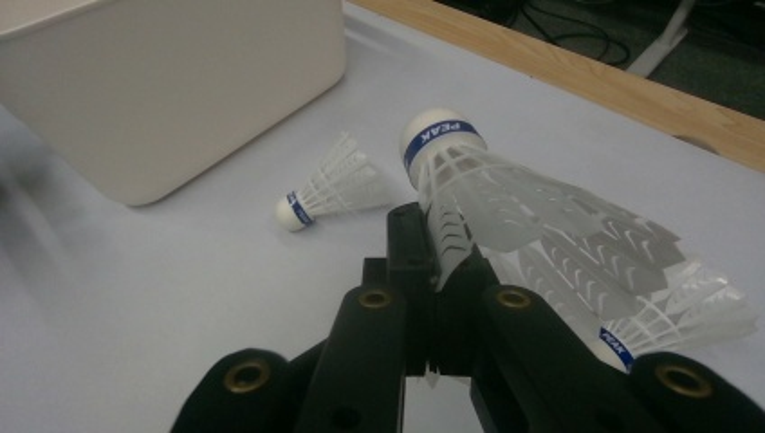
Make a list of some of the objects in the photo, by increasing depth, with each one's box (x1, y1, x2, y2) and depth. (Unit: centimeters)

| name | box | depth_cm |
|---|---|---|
| white plastic bin | [0, 0, 345, 206] | 24.6 |
| black cable | [520, 0, 631, 65] | 154.2 |

